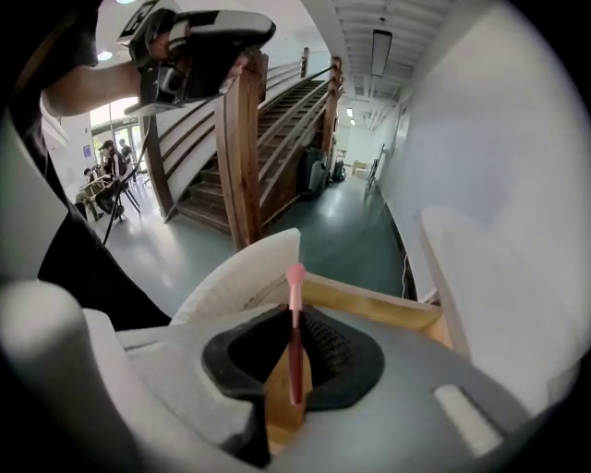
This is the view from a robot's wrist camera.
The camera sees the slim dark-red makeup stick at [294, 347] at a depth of 0.09 m.
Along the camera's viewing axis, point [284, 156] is 1.54 m out.
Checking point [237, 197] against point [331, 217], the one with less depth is point [237, 197].
